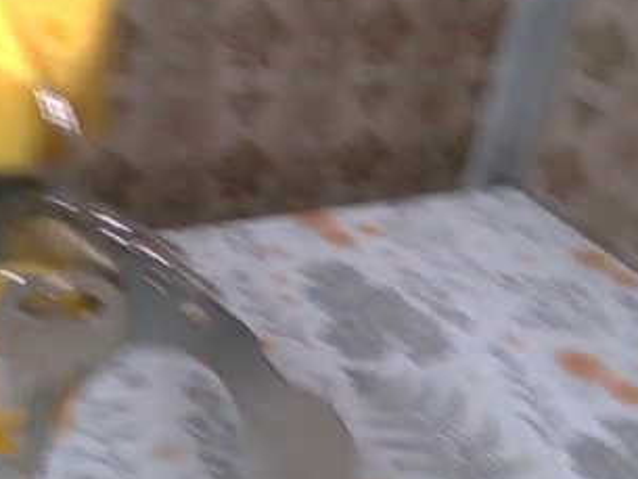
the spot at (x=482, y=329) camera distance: 683 mm
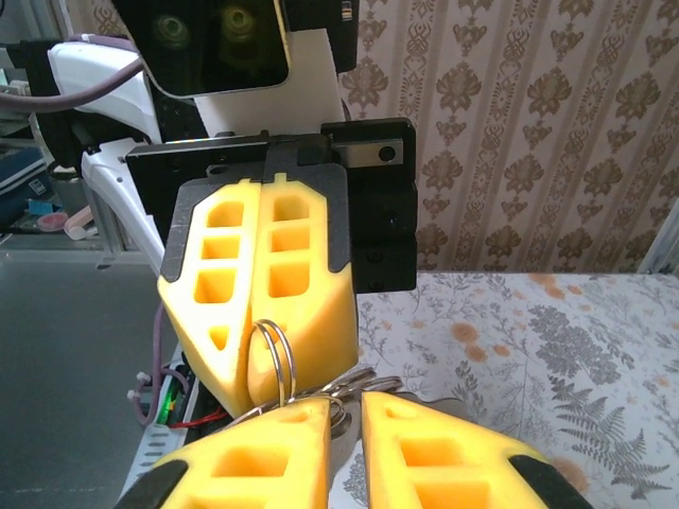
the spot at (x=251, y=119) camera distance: 150 mm
